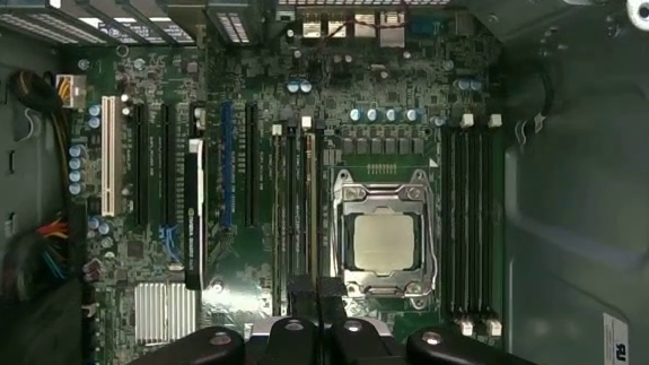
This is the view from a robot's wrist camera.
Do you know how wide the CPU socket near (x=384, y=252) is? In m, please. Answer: Roughly 0.075 meters
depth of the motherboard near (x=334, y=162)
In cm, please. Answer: Roughly 33.0 centimeters
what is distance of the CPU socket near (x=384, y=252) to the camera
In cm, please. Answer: Roughly 32.2 centimeters
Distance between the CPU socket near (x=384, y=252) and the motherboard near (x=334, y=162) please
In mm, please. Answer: Roughly 74 millimeters
